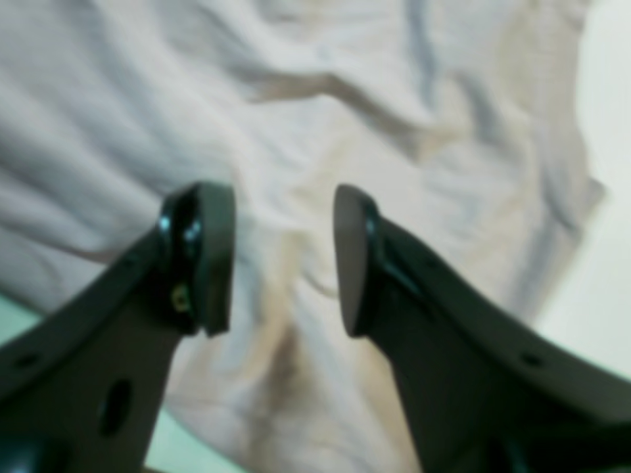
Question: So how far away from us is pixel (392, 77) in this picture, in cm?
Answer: 18.0 centimeters

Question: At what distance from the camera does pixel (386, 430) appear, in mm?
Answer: 178 millimeters

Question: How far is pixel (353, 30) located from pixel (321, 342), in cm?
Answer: 15.1 centimeters

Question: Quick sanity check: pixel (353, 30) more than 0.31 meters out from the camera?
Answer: no

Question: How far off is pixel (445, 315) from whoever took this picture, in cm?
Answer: 6.8 centimeters

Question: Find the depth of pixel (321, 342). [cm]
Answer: 17.2 centimeters

